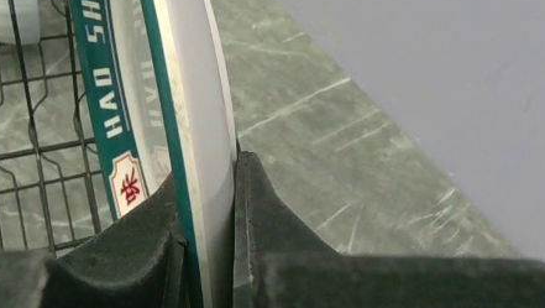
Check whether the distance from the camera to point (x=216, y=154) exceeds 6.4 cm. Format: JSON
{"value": true}
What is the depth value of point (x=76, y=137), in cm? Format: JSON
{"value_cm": 46.1}
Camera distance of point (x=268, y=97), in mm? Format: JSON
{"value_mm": 540}
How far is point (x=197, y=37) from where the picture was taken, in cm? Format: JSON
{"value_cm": 10.4}
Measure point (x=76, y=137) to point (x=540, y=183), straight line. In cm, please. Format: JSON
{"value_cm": 42.2}
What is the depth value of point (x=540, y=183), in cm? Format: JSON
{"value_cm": 50.9}
